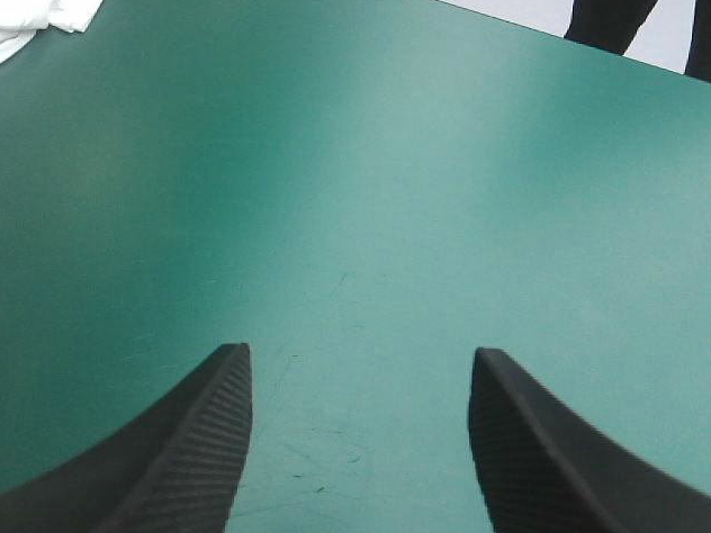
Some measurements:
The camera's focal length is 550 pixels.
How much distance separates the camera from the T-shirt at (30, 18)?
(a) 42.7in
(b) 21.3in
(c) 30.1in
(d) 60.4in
(b) 21.3in
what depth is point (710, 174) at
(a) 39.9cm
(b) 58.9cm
(b) 58.9cm
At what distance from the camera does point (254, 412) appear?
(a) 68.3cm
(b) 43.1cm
(b) 43.1cm
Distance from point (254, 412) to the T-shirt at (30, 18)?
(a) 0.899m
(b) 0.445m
(b) 0.445m
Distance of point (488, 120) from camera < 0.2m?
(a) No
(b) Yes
(a) No
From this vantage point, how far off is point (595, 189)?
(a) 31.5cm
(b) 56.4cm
(b) 56.4cm
